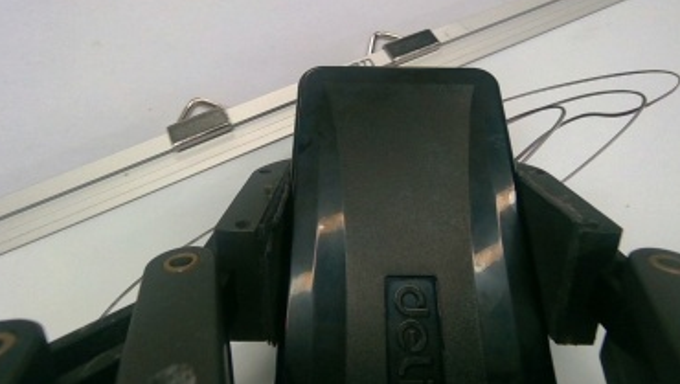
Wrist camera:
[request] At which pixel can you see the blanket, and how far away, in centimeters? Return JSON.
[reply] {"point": null, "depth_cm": null}
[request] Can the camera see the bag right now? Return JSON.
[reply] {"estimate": false}
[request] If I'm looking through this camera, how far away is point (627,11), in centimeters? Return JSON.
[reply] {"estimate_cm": 14.3}
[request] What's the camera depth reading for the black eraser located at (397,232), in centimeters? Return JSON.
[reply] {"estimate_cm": 7.2}
